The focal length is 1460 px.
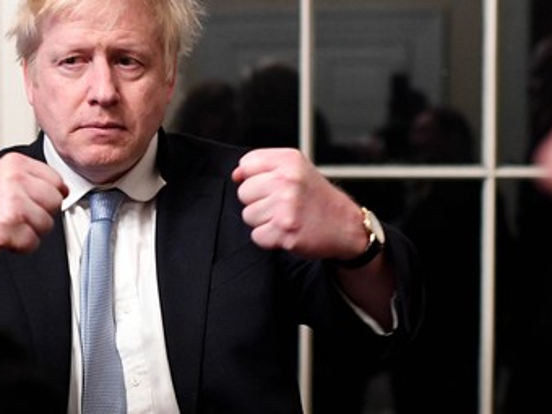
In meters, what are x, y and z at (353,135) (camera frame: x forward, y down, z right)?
(2.98, -0.14, 0.15)

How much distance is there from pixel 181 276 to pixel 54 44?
32 cm

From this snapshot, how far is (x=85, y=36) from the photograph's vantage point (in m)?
1.74

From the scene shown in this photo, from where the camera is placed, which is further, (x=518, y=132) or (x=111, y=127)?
(x=518, y=132)

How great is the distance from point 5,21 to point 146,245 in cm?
88

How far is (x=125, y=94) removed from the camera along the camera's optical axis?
173 centimetres

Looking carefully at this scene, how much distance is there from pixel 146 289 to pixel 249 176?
240 mm

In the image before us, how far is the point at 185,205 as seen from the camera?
175 centimetres

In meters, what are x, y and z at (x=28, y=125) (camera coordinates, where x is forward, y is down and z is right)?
(2.51, -0.14, -0.43)

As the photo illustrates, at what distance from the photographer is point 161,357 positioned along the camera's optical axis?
65.8 inches

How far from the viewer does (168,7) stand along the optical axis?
5.93 feet

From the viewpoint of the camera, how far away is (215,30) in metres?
2.97

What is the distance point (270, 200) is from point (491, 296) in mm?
1522

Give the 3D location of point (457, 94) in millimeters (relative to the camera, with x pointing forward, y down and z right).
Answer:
(2991, -223, 361)

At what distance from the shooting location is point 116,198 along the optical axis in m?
1.74

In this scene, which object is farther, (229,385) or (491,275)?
(491,275)

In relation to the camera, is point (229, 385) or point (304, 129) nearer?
point (229, 385)

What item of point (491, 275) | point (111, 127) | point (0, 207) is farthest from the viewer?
point (491, 275)

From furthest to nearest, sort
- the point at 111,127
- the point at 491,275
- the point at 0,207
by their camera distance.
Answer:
the point at 491,275, the point at 111,127, the point at 0,207

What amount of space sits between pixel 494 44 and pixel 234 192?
132 cm

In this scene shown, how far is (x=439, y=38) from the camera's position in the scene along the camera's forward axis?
2991mm

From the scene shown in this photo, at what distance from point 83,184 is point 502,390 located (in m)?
1.47

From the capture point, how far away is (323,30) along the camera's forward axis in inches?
118
